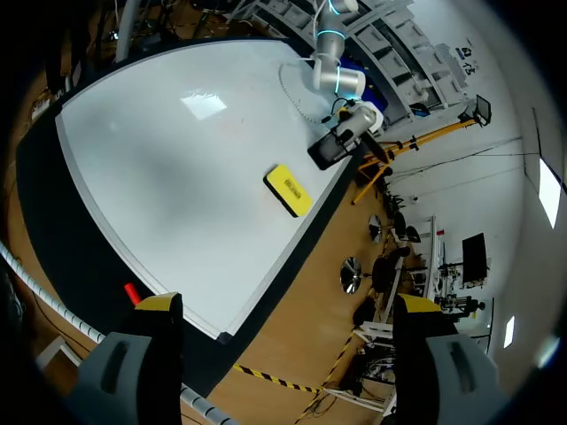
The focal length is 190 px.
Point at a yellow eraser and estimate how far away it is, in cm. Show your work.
Pixel: (280, 181)
Endpoints: (272, 170), (306, 212)
Size in the image = √((306 - 272)² + (212 - 170)²) = 54 px
Actual size ≈ 11.0 cm
Distance = focal length × actual size / size in the image = 190 × 11.0 / 54 = 38.7 cm
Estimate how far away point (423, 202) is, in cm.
241.9
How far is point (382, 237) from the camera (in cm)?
229.8
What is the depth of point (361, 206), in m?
2.10
